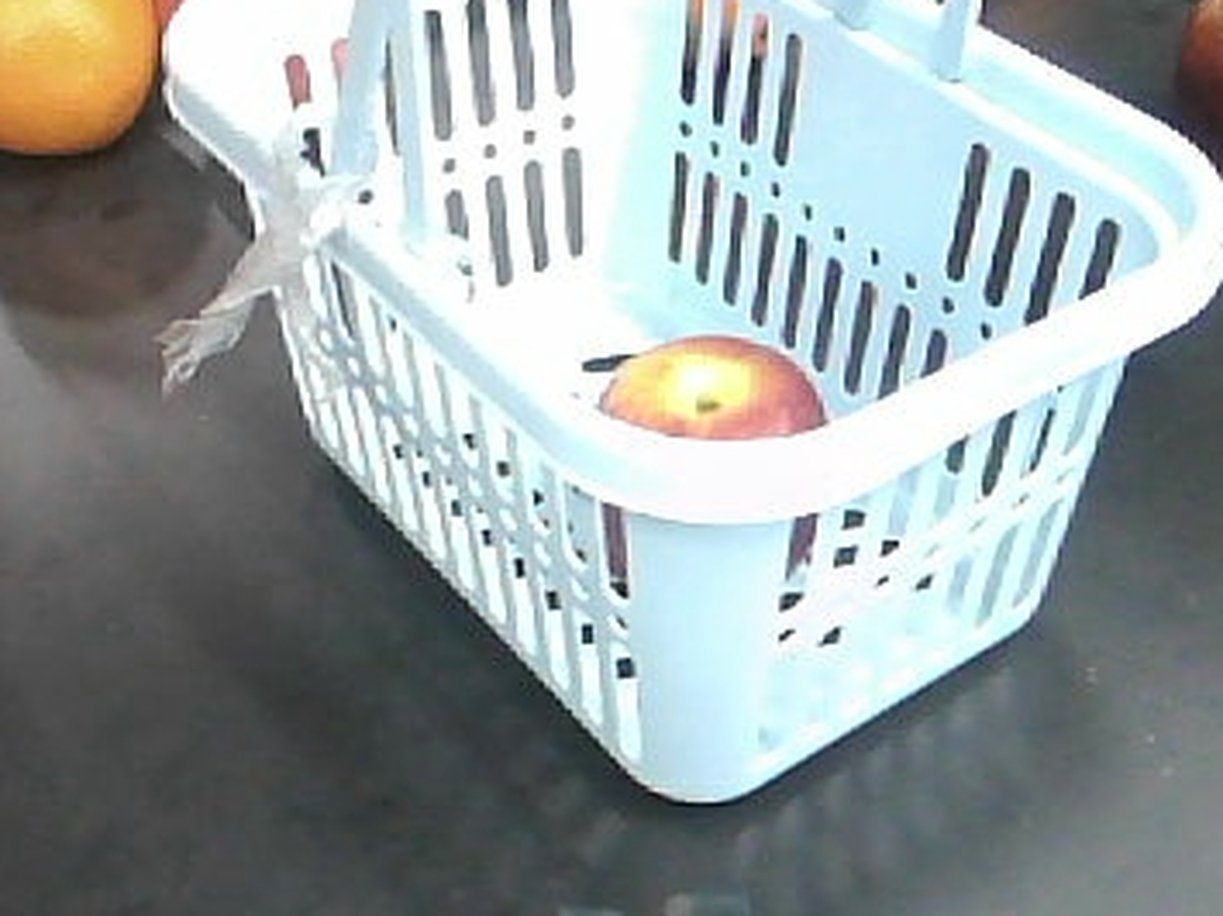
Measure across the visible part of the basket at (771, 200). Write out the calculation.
True size ~ 23.4 cm
Edges: (351, 481), (1008, 43)
Apparent size = sqrt((1008 - 351)**2 + (481 - 43)**2) = 790 px
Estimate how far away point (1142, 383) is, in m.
0.610
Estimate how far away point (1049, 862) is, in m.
0.463
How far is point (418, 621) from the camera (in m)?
0.528
